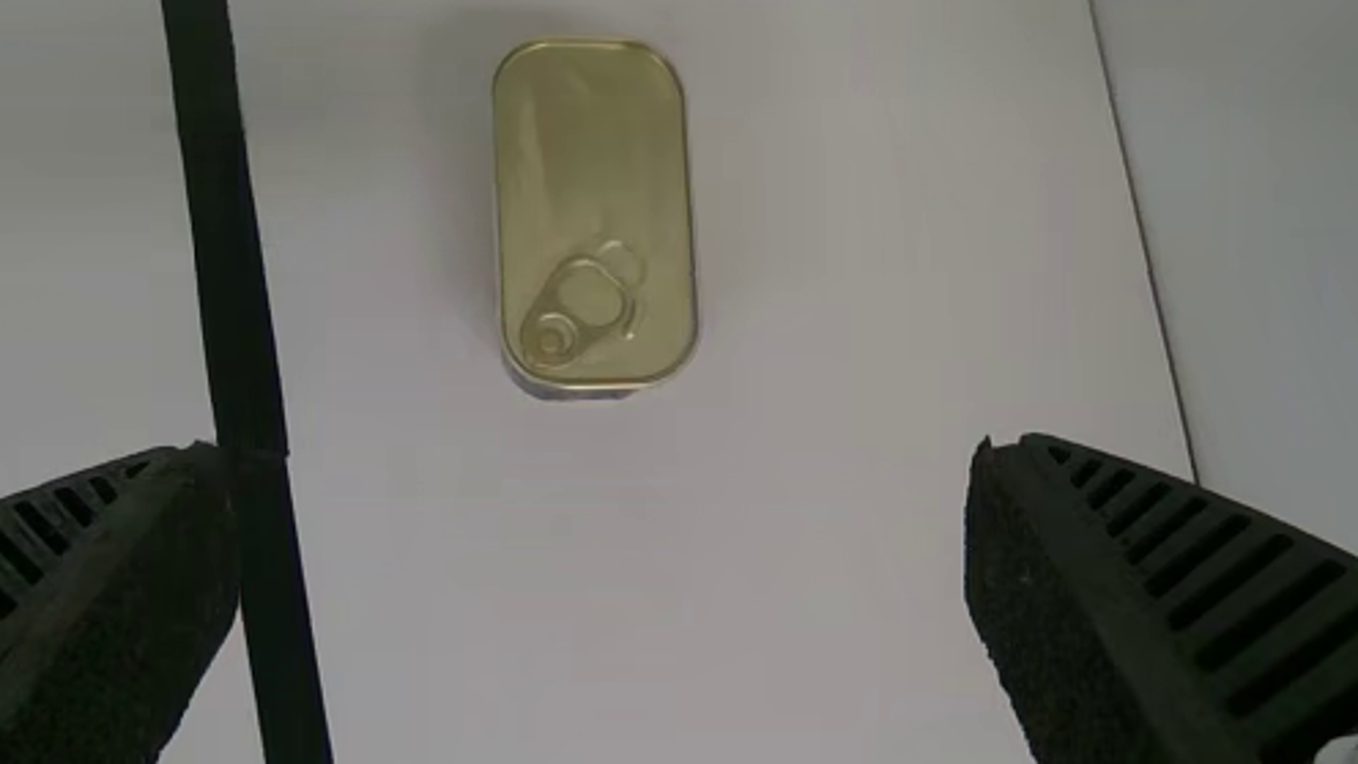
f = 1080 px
the tin physical width: 2 inches
measured depth of the tin: 12 inches
the tin tip-to-tip length: 4 inches
